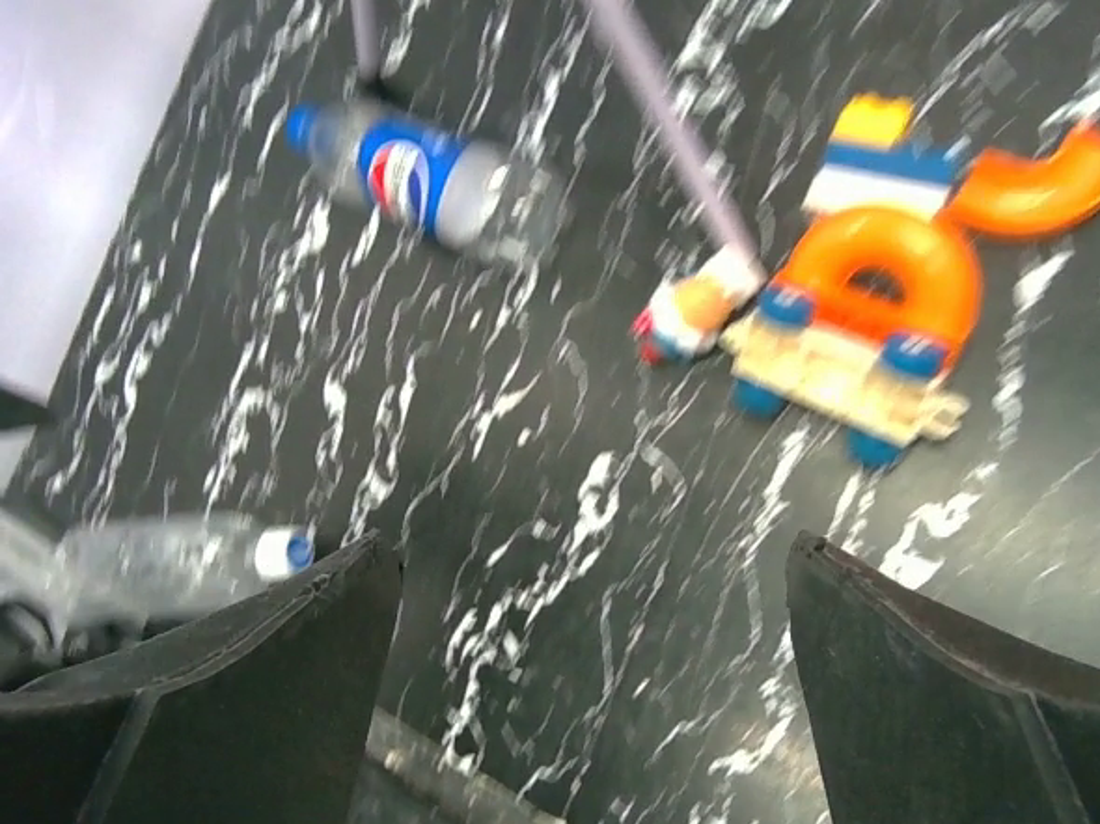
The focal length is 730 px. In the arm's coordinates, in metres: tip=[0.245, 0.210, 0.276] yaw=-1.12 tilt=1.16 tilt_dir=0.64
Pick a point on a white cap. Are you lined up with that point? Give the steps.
White cap: pixel (284, 550)
Spot straight below the gripper: (788, 609)
Offset right in the picture ≈ -0.307 m
Offset up in the picture ≈ 0.039 m
Picture right, in the arm's axes = (cos(yaw), sin(yaw)) = (cos(-1.12), sin(-1.12)) = (0.436, -0.900)
Picture up, in the arm's axes = (-sin(yaw), cos(yaw)) = (0.900, 0.436)
Move = offset right · picture right + offset up · picture up = -0.307 · (0.436, -0.900) + 0.039 · (0.900, 0.436) = (-0.099, 0.293) m
Target = tip + move = (0.245, 0.210) + (-0.099, 0.293) = (0.146, 0.503) m
Length of the move = √((-0.099)² + 0.293²) = 0.309 m
Lined up (within 0.02 m)? 0.309 ≥ 0.02, so no
